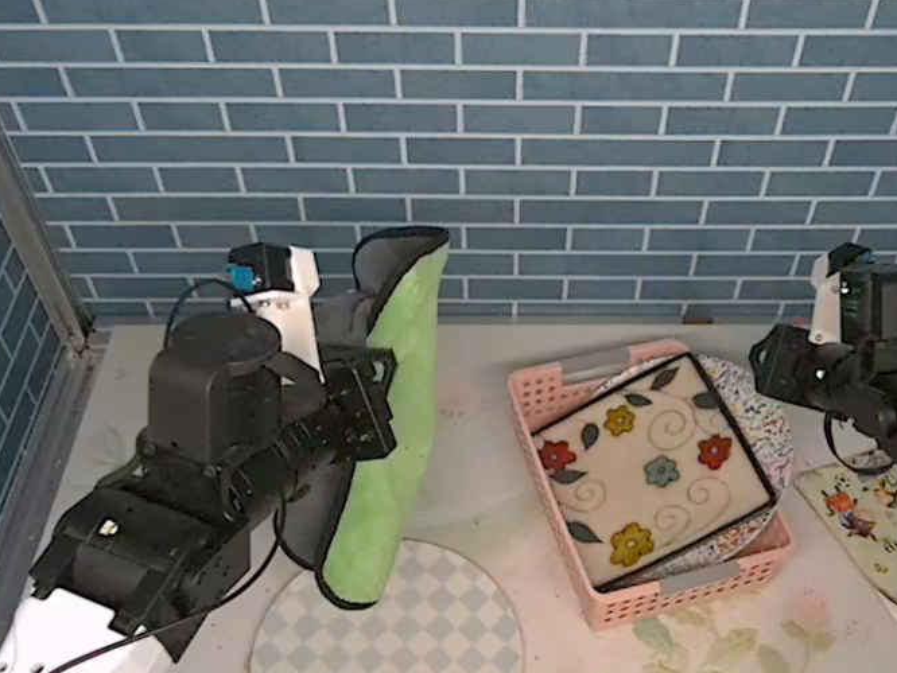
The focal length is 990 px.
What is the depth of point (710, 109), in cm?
103.6
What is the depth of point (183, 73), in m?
1.007
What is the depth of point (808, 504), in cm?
106.0
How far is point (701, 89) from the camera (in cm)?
102.5
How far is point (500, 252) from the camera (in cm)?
118.0
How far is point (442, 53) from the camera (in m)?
0.990
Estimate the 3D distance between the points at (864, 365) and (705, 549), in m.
0.266
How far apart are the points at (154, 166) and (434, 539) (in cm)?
51.6
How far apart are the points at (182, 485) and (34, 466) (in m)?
0.741
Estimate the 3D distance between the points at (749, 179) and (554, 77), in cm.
25.4
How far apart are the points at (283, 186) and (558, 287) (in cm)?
35.2
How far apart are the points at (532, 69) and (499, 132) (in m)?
0.090
